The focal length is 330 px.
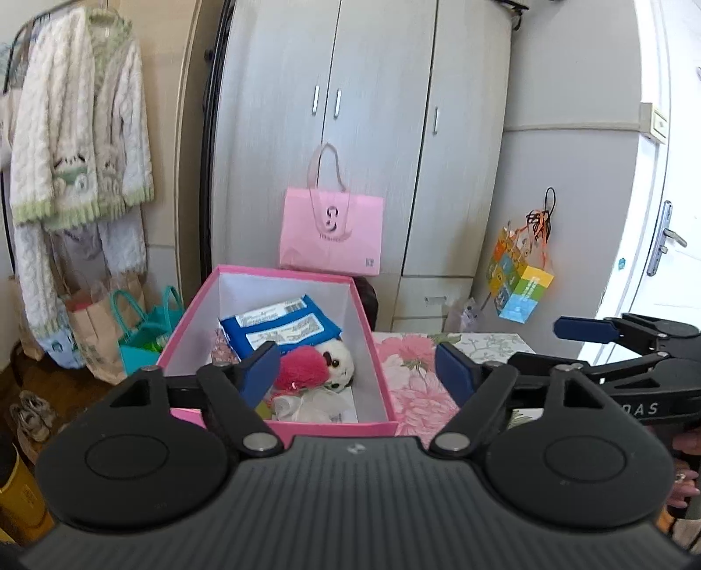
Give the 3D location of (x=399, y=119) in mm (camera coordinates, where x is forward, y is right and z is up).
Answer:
(1030, 156, 518)

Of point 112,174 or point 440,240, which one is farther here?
point 440,240

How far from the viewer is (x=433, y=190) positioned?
1.154 m

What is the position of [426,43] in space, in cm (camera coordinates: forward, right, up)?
(93.6, 25.7, 80.5)

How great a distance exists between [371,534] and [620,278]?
92.7cm

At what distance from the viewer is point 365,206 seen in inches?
40.56

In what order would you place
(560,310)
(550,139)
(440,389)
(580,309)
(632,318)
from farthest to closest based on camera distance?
(550,139)
(560,310)
(580,309)
(440,389)
(632,318)

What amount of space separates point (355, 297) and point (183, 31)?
3.805 feet

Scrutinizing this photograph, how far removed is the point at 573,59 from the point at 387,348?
1057mm

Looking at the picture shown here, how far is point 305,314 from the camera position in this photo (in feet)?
1.299

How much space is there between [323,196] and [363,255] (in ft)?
0.745

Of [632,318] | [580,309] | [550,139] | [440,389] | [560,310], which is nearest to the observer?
[632,318]

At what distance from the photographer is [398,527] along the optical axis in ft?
0.128

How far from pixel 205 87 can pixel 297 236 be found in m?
0.767

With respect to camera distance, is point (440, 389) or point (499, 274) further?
point (499, 274)

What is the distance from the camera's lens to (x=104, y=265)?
3.458ft

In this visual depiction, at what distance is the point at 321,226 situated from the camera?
100.3 centimetres

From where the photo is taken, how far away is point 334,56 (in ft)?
2.968

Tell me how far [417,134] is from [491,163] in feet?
1.108

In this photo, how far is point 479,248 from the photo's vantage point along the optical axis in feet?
4.237

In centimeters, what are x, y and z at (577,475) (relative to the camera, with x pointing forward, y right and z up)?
(4.2, 4.3, -3.9)

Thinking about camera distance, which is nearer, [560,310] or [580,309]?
[580,309]

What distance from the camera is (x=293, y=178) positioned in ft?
3.396
